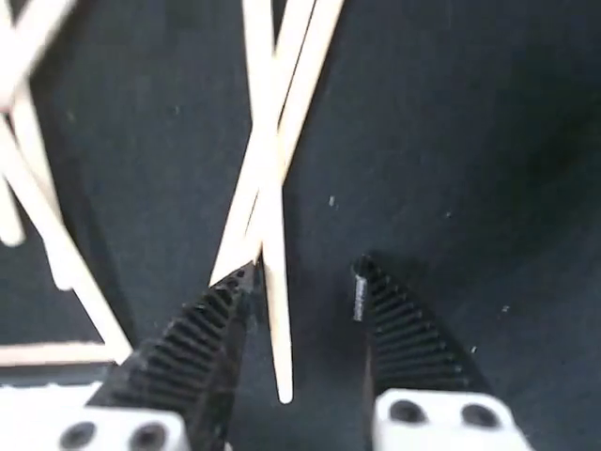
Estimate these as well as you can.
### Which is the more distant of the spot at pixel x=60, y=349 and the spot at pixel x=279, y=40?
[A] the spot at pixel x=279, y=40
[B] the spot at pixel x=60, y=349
B

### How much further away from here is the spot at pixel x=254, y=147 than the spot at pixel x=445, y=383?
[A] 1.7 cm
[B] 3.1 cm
B

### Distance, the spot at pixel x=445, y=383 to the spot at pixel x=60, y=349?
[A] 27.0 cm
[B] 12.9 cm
B

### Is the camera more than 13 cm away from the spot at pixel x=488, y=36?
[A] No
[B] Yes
A

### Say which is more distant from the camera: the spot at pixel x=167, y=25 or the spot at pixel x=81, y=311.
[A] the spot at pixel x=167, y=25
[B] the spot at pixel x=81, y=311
B

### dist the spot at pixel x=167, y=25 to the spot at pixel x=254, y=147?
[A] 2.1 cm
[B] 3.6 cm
B

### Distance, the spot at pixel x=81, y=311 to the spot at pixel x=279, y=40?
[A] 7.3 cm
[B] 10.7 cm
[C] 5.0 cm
B

